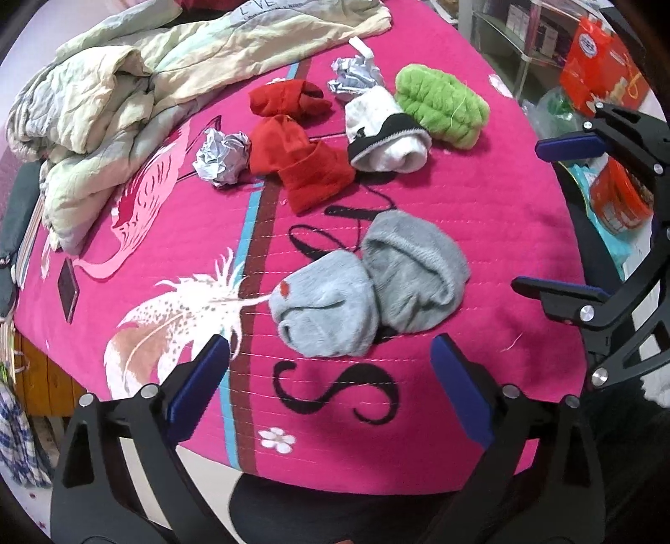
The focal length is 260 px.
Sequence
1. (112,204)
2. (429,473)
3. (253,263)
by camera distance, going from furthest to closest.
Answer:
(112,204), (253,263), (429,473)

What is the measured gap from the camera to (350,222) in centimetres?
20.6

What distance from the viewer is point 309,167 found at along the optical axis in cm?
19.1

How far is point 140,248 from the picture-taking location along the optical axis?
0.266 m

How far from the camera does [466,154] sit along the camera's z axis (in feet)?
0.669

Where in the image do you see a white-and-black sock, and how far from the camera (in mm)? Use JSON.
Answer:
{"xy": [385, 134], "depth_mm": 170}

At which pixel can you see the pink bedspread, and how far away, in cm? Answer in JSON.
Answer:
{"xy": [494, 218], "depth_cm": 18.2}

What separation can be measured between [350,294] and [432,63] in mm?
354

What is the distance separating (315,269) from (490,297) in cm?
13.1

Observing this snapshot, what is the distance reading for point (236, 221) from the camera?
23.4 centimetres

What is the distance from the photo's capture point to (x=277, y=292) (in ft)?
0.542

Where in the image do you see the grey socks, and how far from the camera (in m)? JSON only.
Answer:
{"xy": [369, 289], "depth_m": 0.153}

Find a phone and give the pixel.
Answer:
[68,289]

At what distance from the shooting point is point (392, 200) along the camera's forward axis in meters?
0.203

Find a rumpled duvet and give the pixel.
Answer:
[126,84]

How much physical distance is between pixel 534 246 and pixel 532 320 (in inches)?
2.52

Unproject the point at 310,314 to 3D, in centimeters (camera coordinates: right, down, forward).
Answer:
(-1.1, 2.8, 15.4)

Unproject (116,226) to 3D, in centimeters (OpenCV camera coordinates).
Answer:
(-33.4, -6.7, 30.0)

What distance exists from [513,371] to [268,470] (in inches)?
8.22

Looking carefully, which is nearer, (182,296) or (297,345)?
(297,345)

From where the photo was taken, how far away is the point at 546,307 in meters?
0.109
